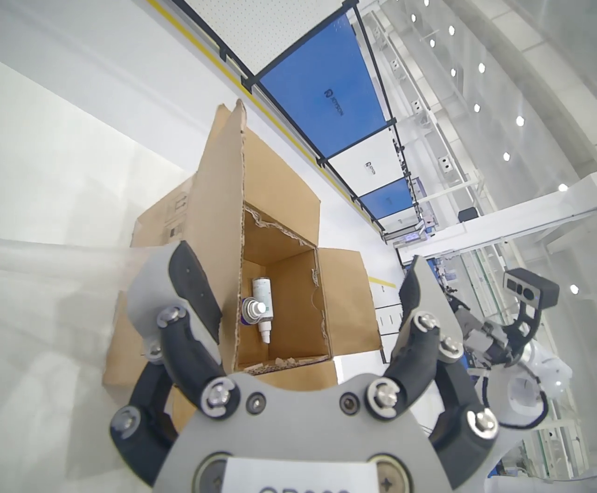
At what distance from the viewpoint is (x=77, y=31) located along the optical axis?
84.5 cm

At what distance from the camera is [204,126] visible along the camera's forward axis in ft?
4.47

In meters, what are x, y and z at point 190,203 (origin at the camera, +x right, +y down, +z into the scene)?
(-0.125, -0.048, 0.244)

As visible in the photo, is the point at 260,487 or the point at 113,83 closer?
the point at 260,487

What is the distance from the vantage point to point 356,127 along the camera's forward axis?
2.52 meters

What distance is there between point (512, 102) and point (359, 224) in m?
4.03

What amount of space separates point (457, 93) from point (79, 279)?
24.719ft

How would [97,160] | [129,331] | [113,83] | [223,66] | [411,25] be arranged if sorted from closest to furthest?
1. [129,331]
2. [97,160]
3. [113,83]
4. [223,66]
5. [411,25]

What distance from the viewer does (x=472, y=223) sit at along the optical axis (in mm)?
4770

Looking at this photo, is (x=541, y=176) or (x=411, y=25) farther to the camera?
(x=411, y=25)

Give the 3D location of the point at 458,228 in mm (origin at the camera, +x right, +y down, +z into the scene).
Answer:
(3516, -403, 4922)

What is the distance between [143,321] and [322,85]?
2527 millimetres

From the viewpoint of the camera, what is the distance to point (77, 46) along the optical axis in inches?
32.87

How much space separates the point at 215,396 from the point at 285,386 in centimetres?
27.1

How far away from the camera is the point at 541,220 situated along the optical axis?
159.52 inches

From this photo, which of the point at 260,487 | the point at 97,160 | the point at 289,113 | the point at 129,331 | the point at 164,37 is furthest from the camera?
the point at 289,113

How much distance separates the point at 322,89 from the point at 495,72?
4617 mm

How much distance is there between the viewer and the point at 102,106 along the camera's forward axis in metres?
0.88

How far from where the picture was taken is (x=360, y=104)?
2280 mm

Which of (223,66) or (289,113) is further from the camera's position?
(289,113)

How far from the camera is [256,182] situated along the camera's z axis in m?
0.36

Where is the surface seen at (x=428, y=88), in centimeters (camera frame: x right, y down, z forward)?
(314.8, -396.7, 532.0)

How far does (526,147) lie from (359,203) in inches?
147.77
